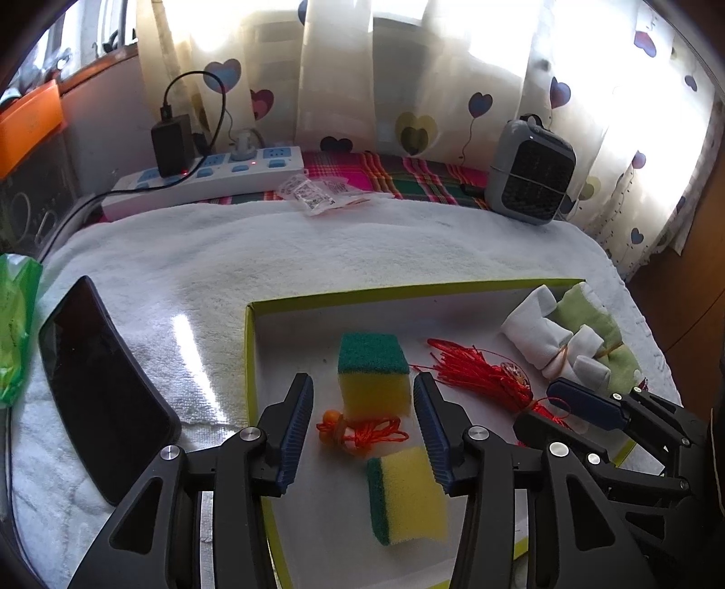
Estimate the real-world distance between the spot at pixel x=180, y=321 and the spot at pixel x=332, y=188. Between the spot at pixel x=180, y=321 and the spot at pixel x=332, y=188, the distance is 0.201 m.
I'm trying to tell which is farther from the camera, the spot at pixel x=180, y=321 or the spot at pixel x=457, y=224. Given the spot at pixel x=180, y=321 and the spot at pixel x=457, y=224, the farther one from the lens is the spot at pixel x=457, y=224.
What depth does the camera see the spot at pixel x=272, y=89 at? Seen from the camera, the spot at pixel x=272, y=89 lies at a depth of 0.267 m.
Find the real distance, not the image one, between the spot at pixel x=294, y=293 and the spot at pixel x=457, y=224. The estimated distance from the spot at pixel x=457, y=224 to the spot at pixel x=294, y=293 is 0.198 m.
What's the distance from my viewpoint to the spot at pixel x=332, y=188? The camera sees the spot at pixel x=332, y=188 at a depth of 0.272 m.
The spot at pixel x=289, y=258 — depth? The spot at pixel x=289, y=258 appears at a camera distance of 0.198 m.
The spot at pixel x=451, y=262 — depth? The camera is separated from the spot at pixel x=451, y=262 by 0.222 m.
please estimate depth for the spot at pixel x=294, y=293 Looking through the camera, the spot at pixel x=294, y=293 is about 0.179 m away.
